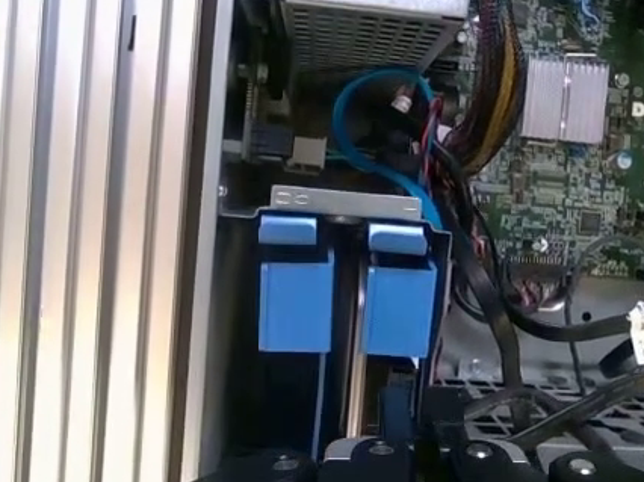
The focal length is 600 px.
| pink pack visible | No |
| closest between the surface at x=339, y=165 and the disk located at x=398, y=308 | The disk located at x=398, y=308 |
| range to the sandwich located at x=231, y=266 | Not in this picture |
